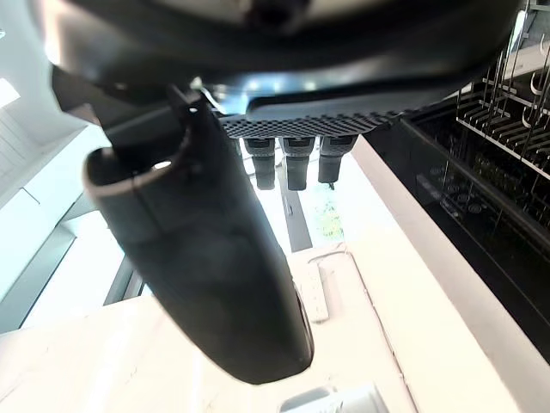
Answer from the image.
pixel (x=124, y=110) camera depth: 1.8 inches
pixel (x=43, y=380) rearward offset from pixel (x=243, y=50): 36.0 inches
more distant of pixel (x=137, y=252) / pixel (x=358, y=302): Pixel (x=358, y=302)
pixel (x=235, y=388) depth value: 29.2 inches
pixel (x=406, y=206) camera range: 13.7 inches
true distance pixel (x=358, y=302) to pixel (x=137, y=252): 34.5 inches
